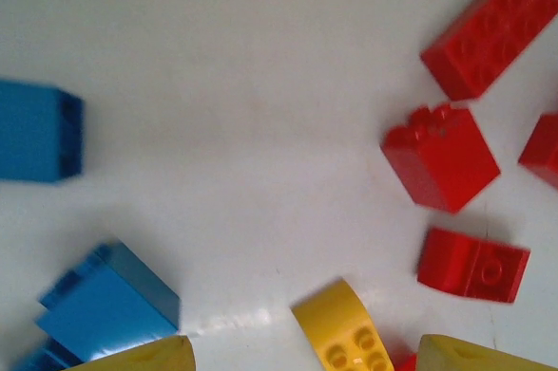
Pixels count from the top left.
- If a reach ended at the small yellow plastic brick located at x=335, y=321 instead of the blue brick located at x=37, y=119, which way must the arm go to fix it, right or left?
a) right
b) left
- b)
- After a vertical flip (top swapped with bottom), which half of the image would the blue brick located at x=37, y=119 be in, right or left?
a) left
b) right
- a)
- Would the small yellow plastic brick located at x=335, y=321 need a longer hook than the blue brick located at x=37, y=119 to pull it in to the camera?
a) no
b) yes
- b)
